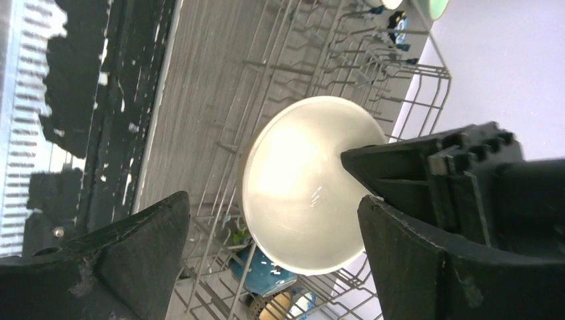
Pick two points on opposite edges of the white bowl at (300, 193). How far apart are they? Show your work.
Real span ≈ 11.5 cm
Edge pixels: (288, 270), (324, 97)
Apparent span = √((324 − 288)² + (270 − 97)²) = 177 px
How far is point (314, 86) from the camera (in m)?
0.534
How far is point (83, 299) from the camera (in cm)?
6.8
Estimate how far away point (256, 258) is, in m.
0.423
